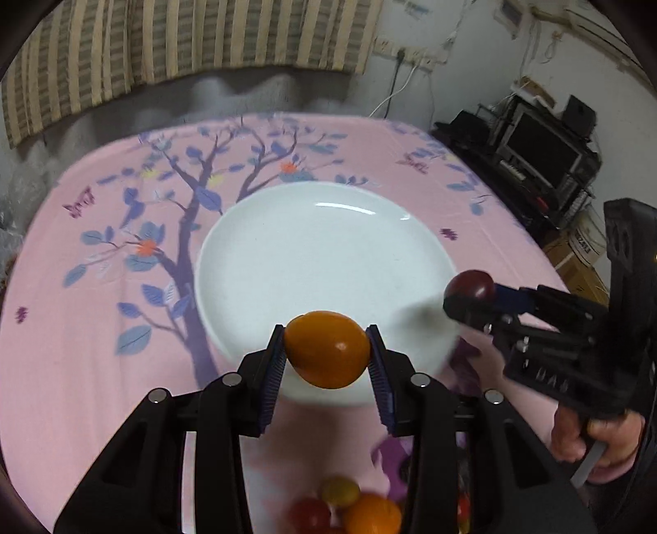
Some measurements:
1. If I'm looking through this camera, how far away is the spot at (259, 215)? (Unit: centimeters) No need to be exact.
I'd estimate 27cm.
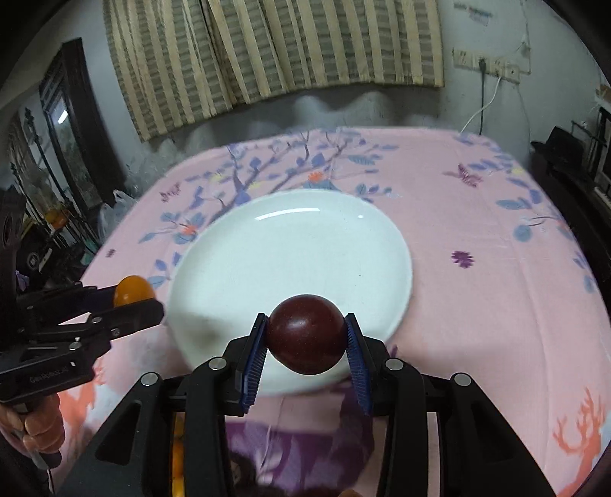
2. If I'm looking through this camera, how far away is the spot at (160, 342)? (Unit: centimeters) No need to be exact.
I'd estimate 23cm.
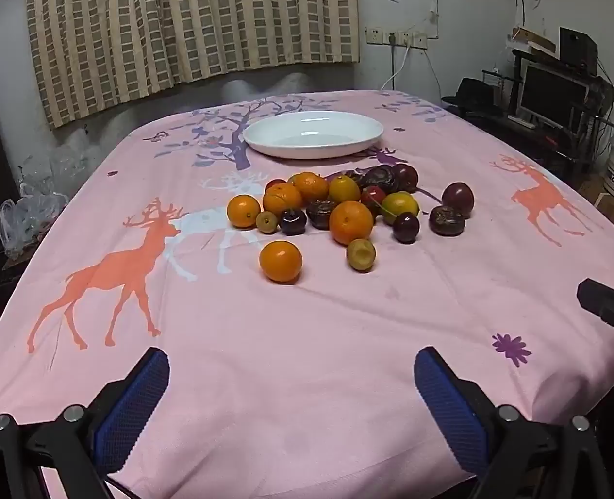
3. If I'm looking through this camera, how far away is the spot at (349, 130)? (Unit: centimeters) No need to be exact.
I'd estimate 57cm.
